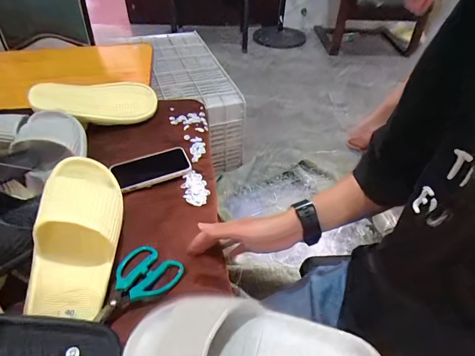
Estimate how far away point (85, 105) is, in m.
0.673
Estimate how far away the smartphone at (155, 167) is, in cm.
61.9
